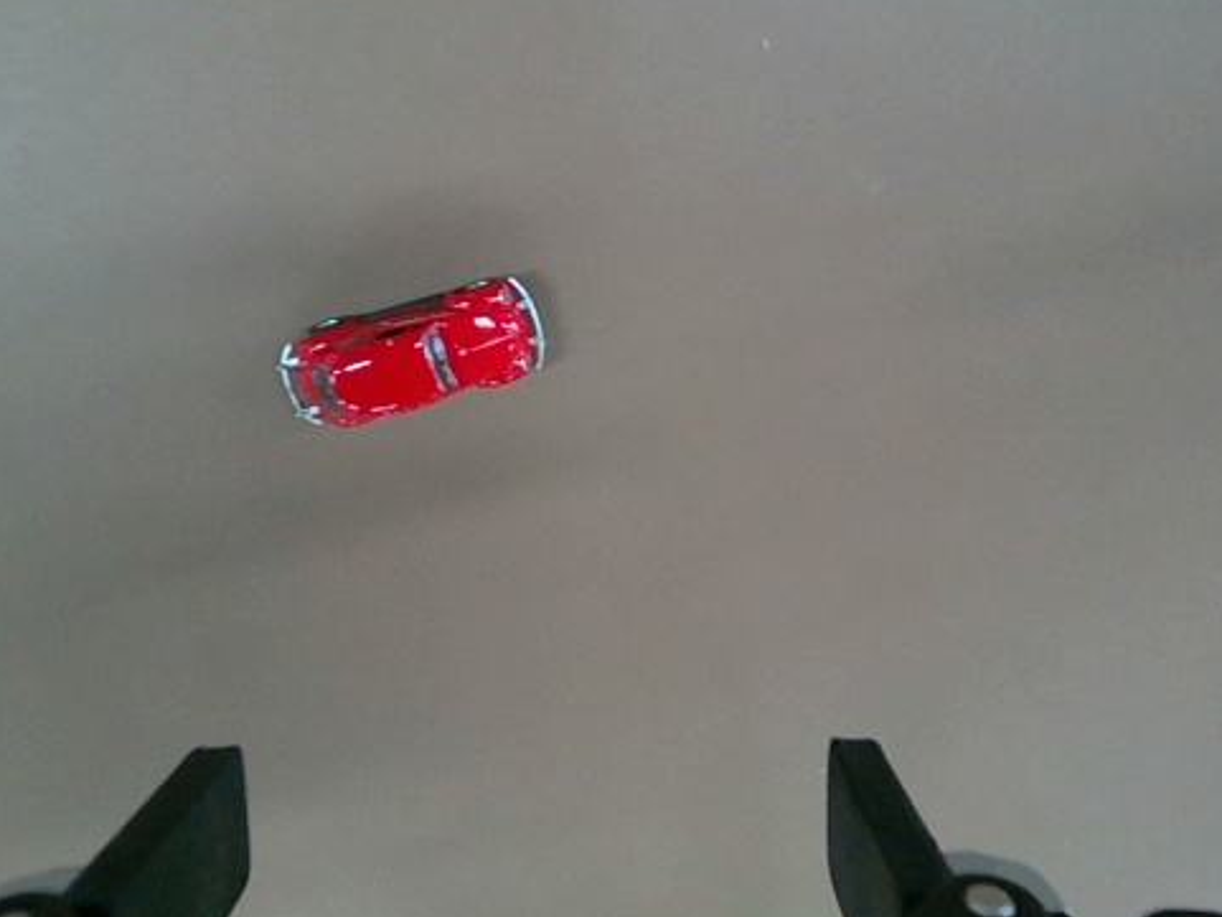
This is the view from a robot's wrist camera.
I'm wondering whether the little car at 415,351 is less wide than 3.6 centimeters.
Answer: No.
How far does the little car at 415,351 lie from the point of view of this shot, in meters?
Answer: Looks like 0.418 meters.
